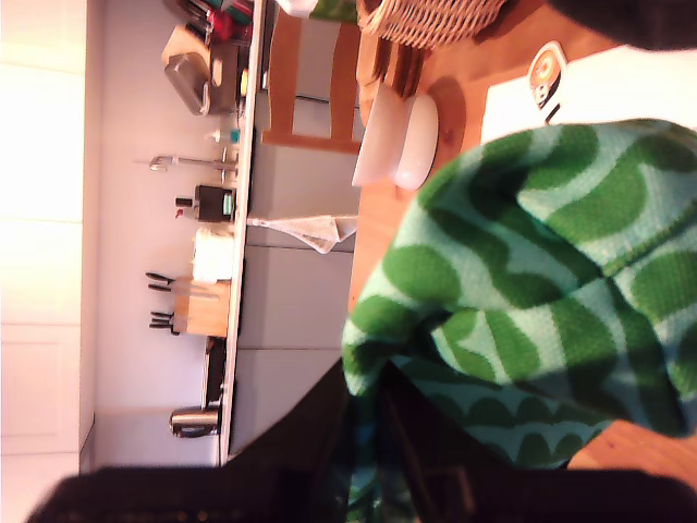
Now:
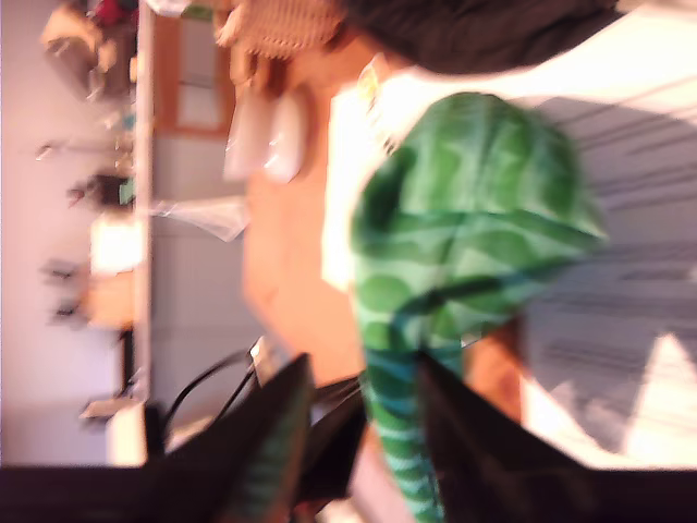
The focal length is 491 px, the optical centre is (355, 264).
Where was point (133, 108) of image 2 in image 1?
[241, 121]
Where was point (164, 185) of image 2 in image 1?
[265, 197]
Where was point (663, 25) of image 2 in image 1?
out of view
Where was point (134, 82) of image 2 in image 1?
[244, 95]
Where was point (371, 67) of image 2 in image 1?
[555, 46]
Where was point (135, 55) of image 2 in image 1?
[247, 68]
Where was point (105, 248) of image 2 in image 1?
[205, 256]
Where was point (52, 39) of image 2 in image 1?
[173, 55]
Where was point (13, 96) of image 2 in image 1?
[133, 109]
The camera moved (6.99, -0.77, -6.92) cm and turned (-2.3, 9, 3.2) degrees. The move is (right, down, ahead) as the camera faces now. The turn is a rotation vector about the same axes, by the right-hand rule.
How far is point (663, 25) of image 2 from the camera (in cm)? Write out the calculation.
Match in image 1: out of view, so can't triangulate
Depth ≈ 22.0 cm
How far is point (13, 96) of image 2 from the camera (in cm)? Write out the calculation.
Match in image 1: (133, 109)
Lens distortion: small
Without the rotation = (133, 109) rotated by (2.3, -9, -3.2) degrees = (18, 88)
Shift in y = 88 - 96 = -8 px, too small to triangulate
Depth ≈ 208.1 cm
